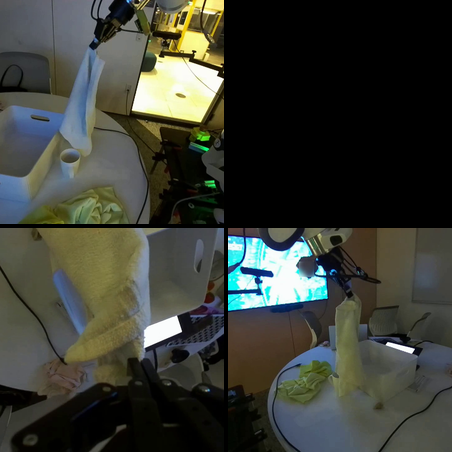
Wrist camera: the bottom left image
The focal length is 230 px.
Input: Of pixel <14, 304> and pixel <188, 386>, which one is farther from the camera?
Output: Pixel <188, 386>
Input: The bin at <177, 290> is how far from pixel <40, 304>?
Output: About 45.0 centimeters
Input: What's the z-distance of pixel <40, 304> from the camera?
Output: About 72.0 centimeters
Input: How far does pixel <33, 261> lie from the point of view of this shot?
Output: About 60.7 centimeters
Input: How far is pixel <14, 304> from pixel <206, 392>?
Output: About 68.6 centimeters
